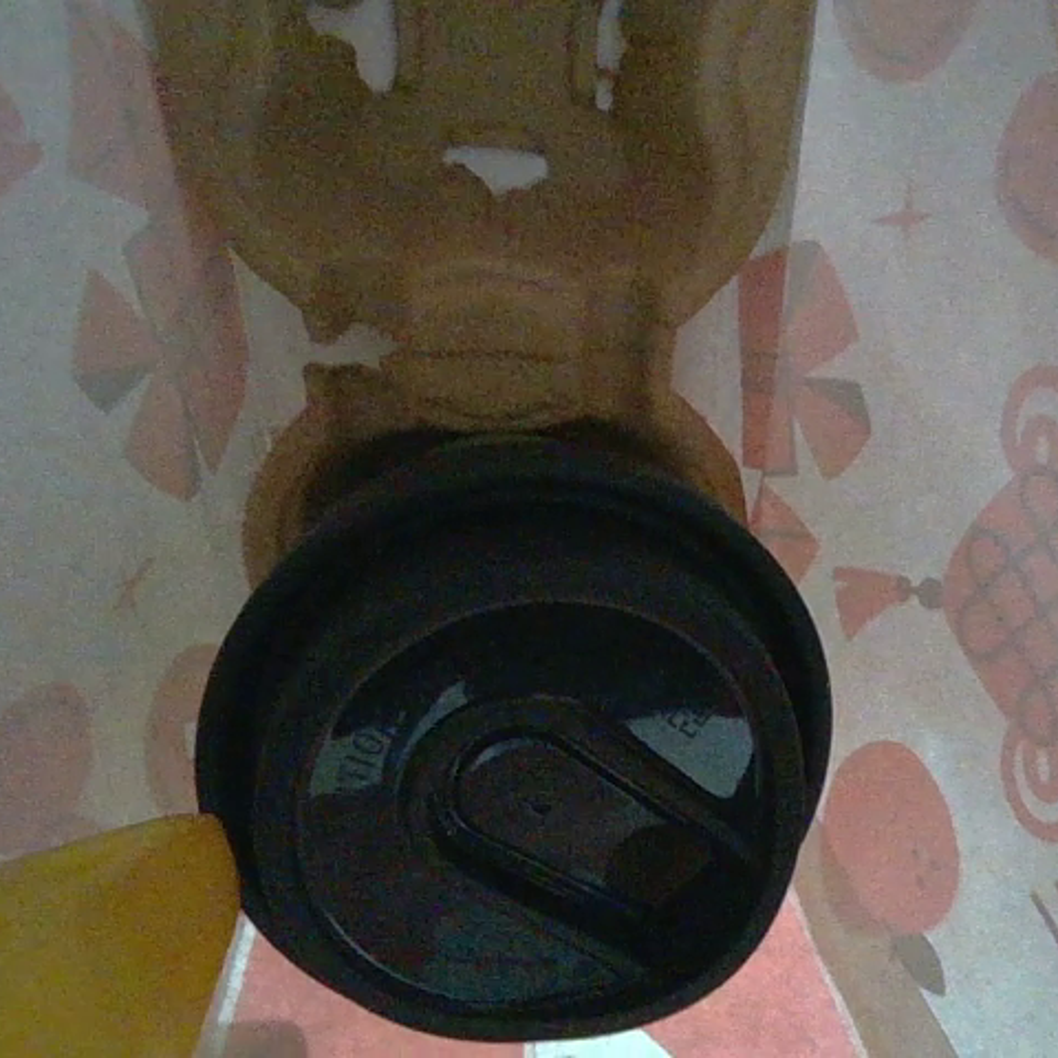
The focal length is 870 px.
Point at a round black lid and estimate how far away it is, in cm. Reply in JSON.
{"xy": [514, 726], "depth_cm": 9.4}
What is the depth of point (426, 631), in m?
0.09
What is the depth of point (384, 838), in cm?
9.5
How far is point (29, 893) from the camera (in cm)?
7.2
